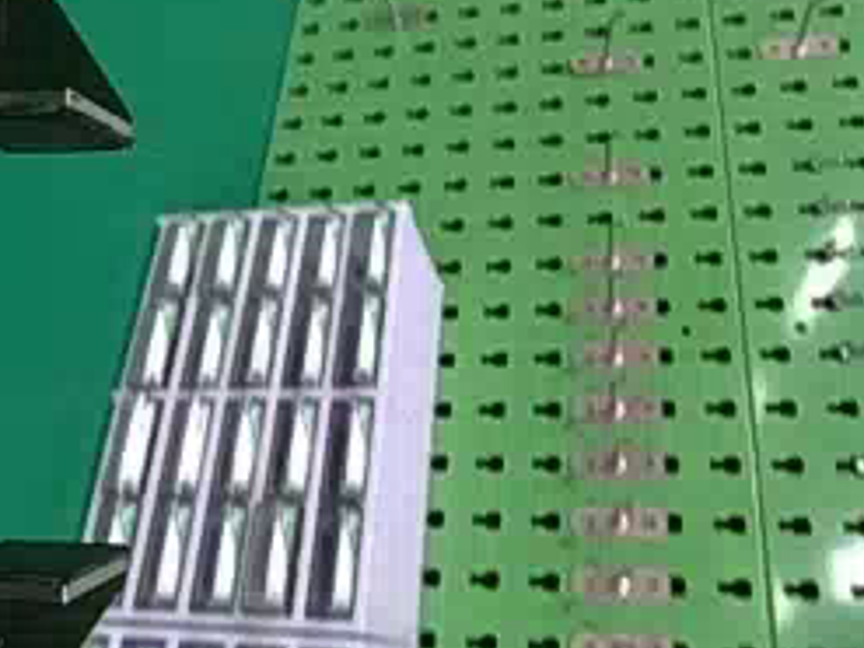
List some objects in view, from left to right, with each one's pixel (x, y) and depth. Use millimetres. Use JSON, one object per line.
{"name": "metal pegboard hook", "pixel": [606, 61], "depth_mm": 824}
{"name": "metal pegboard hook", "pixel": [613, 173], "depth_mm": 766}

